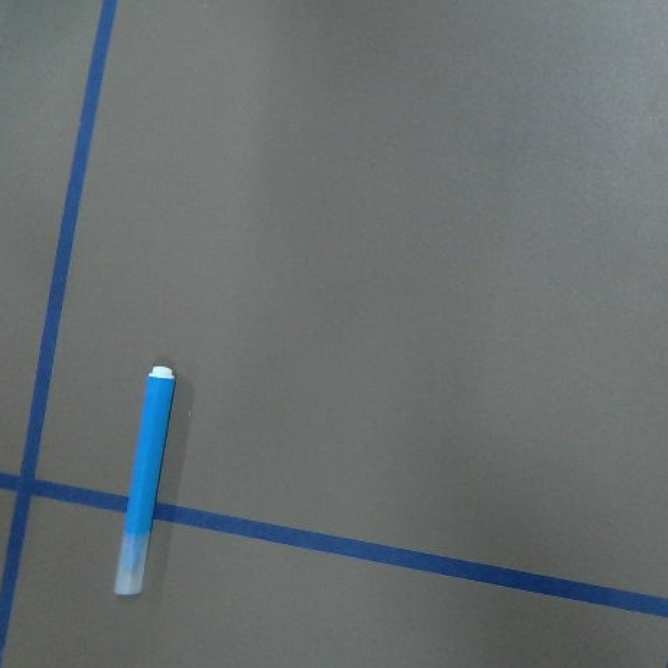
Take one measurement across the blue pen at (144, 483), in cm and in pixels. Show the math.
Actual size ≈ 13.4 cm
Edges: (127, 593), (163, 367)
Apparent size = sqrt((163 - 127)^2 + (593 - 367)^2) = 229 px
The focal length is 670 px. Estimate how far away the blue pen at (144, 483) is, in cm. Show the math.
Distance from the camera = focal length * actual size / apparent size = 670 * 13.4 / 229 = 39.2 cm
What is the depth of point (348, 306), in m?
0.395
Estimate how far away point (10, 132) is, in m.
0.430
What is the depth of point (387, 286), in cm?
39.3
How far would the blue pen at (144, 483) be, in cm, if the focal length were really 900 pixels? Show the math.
Distance from the camera = focal length * actual size / apparent size = 900 * 13.4 / 229 = 52.7 cm
